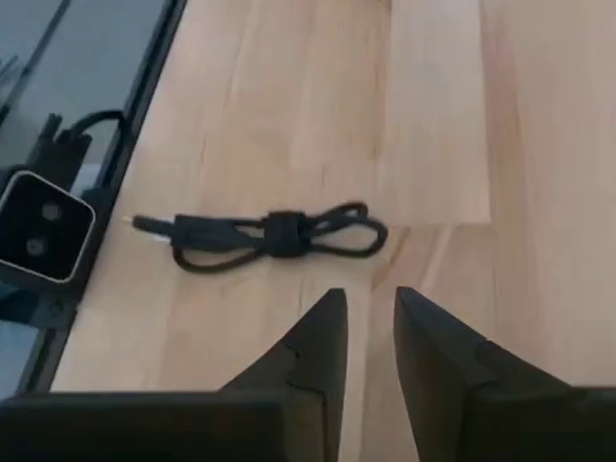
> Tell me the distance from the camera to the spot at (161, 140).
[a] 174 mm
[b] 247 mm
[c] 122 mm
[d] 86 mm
b
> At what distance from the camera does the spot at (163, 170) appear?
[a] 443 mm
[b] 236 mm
b
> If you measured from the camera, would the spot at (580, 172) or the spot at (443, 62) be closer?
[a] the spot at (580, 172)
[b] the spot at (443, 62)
a
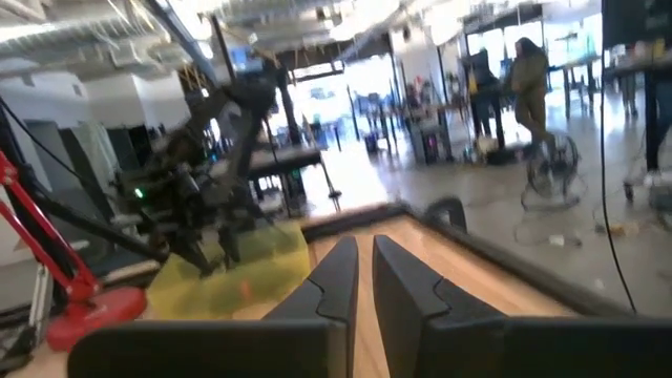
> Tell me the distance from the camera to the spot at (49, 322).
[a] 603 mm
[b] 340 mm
a
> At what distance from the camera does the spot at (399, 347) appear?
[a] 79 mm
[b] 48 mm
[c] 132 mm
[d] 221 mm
a
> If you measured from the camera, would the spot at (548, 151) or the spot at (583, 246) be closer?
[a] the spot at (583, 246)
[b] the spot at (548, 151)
a
